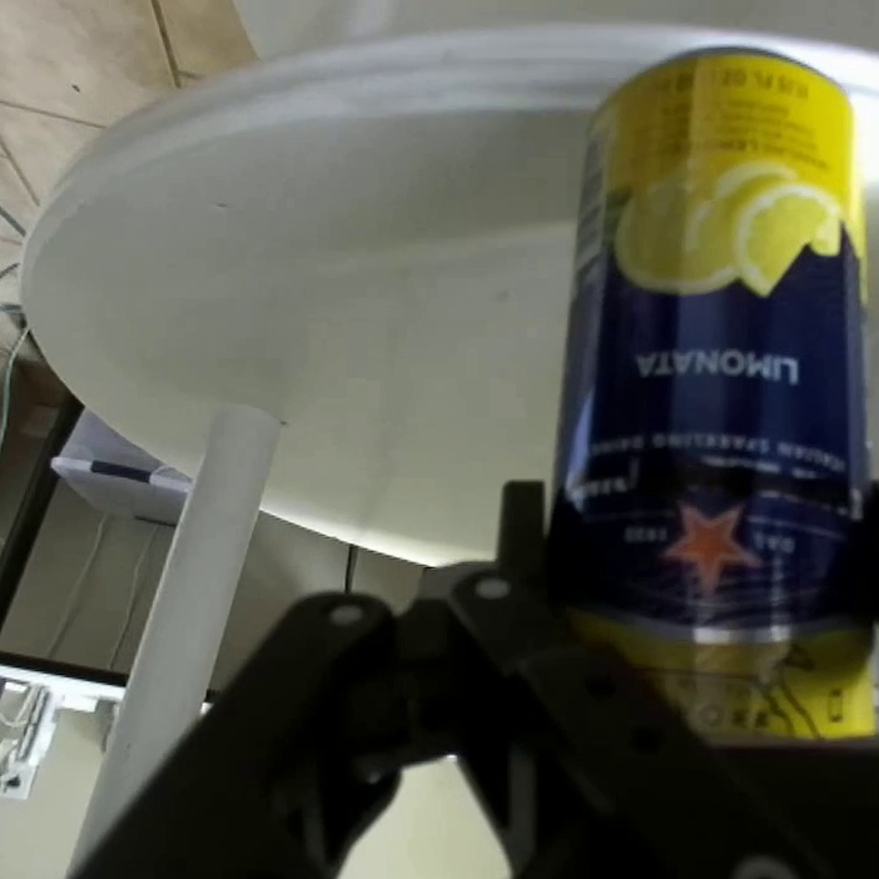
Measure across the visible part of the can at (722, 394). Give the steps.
Real size ≈ 5.1 cm
Edges: (561, 398), (864, 391)
Apparent size = sqrt((864 - 561)^2 + (398 - 391)^2) = 303 px
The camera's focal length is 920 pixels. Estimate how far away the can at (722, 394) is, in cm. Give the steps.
Depth = focal length * real size / apparent size = 920 * 5.1 / 303 = 15.5 cm
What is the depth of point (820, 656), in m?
0.134
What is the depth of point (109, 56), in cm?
119.8
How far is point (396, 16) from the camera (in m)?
0.527
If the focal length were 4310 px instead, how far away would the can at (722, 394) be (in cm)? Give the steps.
Depth = focal length * real size / apparent size = 4310 * 5.1 / 303 = 72.5 cm
